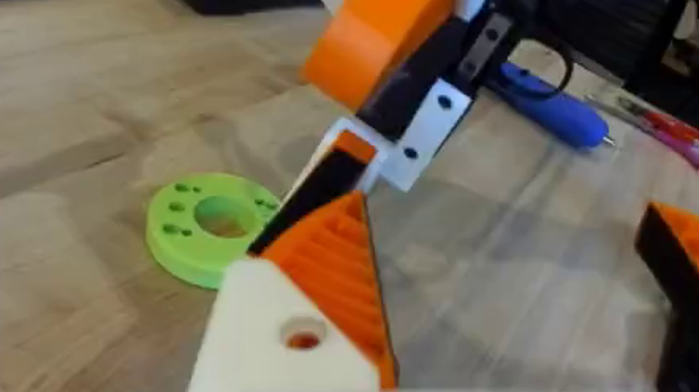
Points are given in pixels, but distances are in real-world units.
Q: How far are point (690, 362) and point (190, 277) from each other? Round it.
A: Approx. 0.35 m.
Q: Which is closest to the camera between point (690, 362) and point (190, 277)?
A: Point (190, 277).
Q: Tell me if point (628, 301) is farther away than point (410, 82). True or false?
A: True.
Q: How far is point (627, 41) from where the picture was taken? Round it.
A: Approx. 1.69 m.
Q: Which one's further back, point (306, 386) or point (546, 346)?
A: Point (546, 346).
